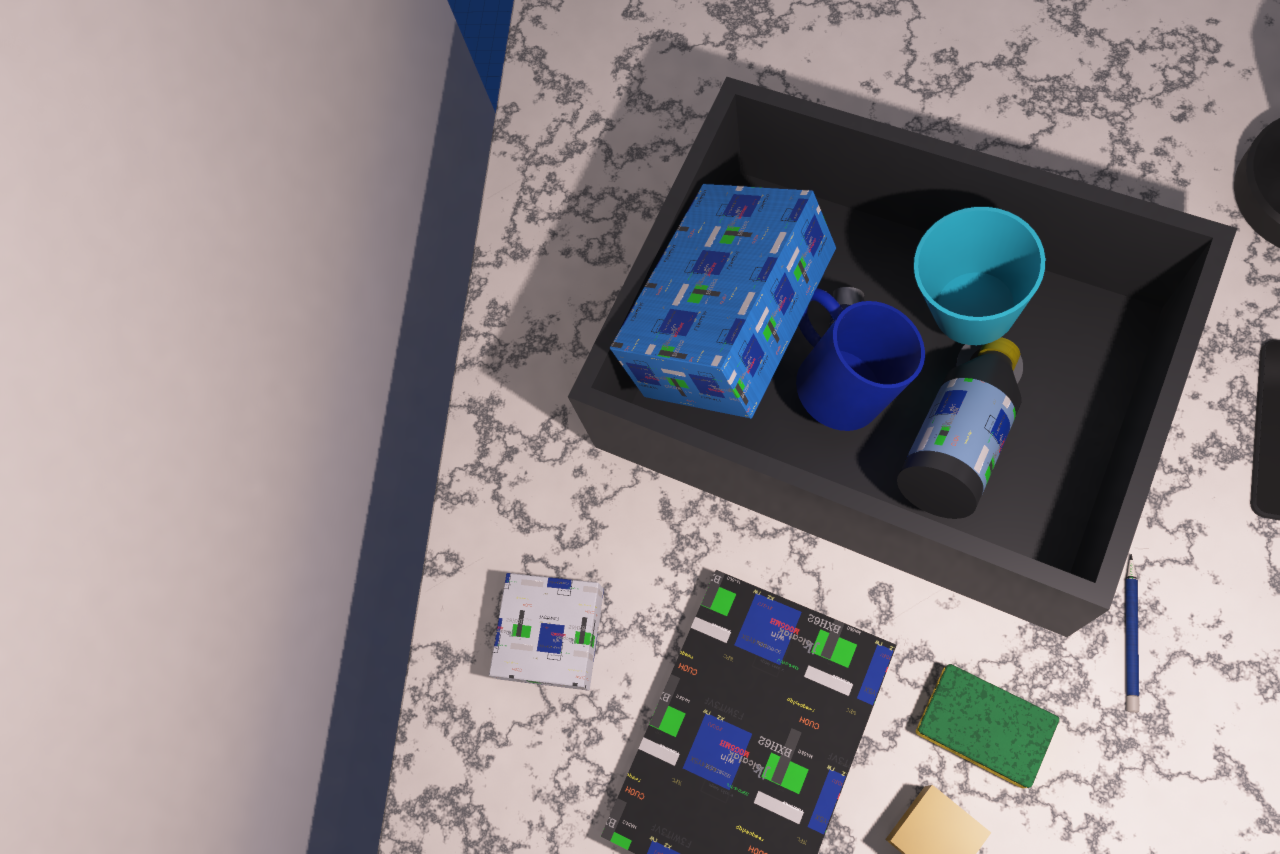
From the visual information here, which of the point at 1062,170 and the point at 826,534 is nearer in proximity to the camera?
the point at 826,534

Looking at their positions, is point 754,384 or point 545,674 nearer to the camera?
point 754,384

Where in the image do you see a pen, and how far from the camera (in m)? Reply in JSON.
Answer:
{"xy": [1132, 639], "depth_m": 0.813}

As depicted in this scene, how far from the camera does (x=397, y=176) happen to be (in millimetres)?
1089

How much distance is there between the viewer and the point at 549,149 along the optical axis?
3.393 feet

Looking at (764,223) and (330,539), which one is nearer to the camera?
(764,223)

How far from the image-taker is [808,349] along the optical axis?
0.930m

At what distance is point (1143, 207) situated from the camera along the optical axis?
80.6 centimetres

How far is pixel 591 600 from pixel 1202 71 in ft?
2.323

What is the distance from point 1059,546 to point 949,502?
0.113 m

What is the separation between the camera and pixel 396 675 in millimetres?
1149

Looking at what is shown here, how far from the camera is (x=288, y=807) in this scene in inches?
36.15

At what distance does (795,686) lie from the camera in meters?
0.821

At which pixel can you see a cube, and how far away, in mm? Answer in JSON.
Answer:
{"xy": [937, 827], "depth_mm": 752}

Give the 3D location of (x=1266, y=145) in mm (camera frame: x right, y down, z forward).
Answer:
(514, -231, 901)

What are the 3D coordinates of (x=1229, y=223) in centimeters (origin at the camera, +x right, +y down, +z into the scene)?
(49.4, -17.1, 92.0)

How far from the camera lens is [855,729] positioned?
80.5cm

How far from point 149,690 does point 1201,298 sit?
0.766 meters

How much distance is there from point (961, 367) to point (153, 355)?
0.574 m
